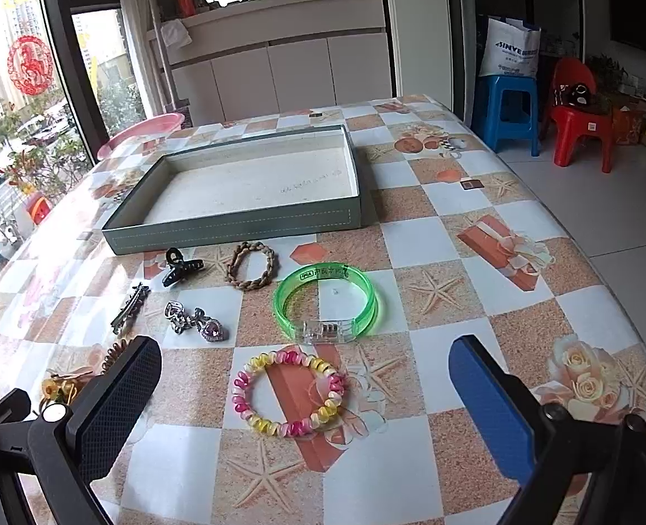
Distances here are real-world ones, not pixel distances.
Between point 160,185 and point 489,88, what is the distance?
5.325 feet

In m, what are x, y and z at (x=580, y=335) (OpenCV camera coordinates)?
(0.193, 0.058, 0.198)

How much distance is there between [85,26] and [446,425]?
69.83 inches

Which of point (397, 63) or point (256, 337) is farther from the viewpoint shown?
point (397, 63)

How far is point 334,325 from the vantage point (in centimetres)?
23.2

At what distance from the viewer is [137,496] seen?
155 millimetres

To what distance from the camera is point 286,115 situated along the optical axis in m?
0.651

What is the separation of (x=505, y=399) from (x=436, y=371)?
145 millimetres

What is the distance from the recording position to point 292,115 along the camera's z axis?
64.5 centimetres

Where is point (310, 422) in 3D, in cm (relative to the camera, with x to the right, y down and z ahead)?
(-0.7, 9.6, 18.9)

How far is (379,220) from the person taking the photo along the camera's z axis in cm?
34.2

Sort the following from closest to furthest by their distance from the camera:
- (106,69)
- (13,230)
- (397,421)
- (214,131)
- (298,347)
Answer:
(397,421) → (298,347) → (214,131) → (13,230) → (106,69)

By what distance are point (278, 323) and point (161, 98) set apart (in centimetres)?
172.9

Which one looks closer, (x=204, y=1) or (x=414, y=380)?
(x=414, y=380)

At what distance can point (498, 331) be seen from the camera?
0.223 m

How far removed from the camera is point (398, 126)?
52.2 centimetres

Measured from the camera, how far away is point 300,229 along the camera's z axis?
333 millimetres
